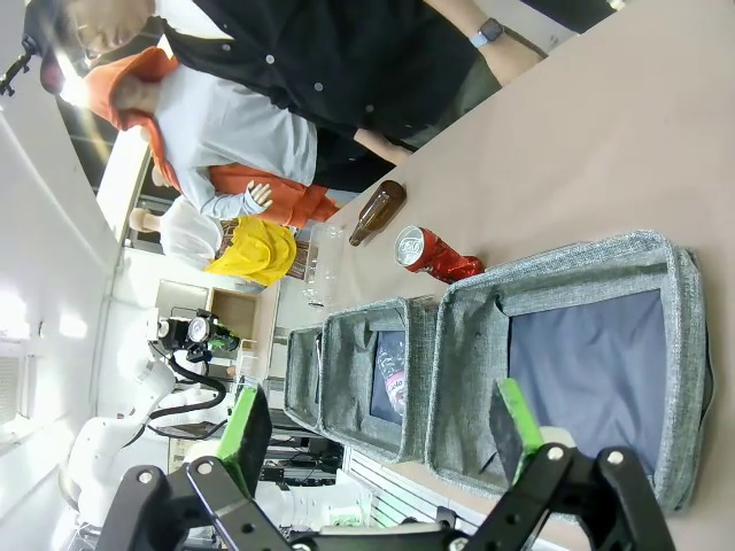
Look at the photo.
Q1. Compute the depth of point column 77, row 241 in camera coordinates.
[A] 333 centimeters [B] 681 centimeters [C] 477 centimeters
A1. A

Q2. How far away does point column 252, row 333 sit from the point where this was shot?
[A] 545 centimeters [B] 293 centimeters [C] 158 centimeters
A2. B

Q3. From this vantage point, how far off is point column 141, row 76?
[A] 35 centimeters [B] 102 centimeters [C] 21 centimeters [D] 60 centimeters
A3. B

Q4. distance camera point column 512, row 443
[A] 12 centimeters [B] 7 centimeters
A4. A

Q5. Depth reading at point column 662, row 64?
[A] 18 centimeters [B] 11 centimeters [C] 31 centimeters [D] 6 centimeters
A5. C

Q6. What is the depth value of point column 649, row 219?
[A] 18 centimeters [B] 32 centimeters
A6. B

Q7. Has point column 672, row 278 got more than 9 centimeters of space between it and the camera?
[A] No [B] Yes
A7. B

